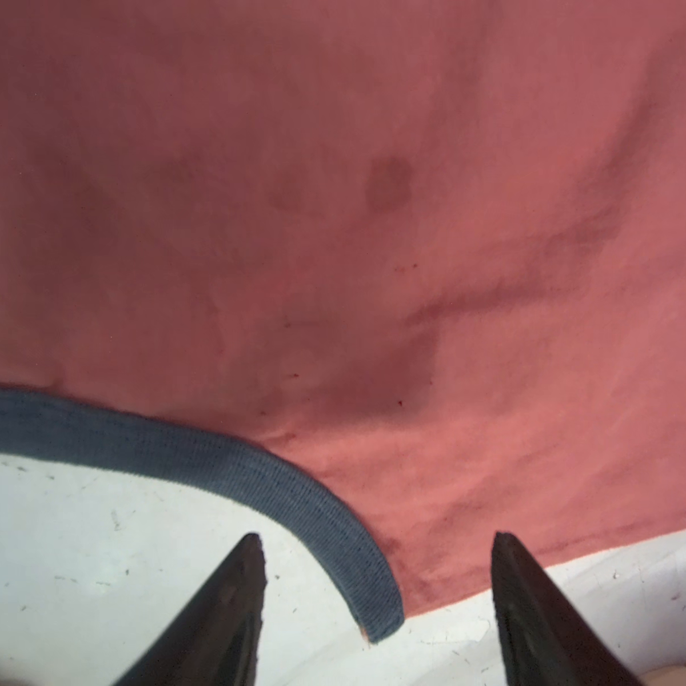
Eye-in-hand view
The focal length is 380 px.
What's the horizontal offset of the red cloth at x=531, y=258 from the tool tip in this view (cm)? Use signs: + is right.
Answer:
4.3
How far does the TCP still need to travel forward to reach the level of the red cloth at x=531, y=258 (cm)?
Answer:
4.9
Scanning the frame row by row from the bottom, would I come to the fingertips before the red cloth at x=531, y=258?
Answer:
yes
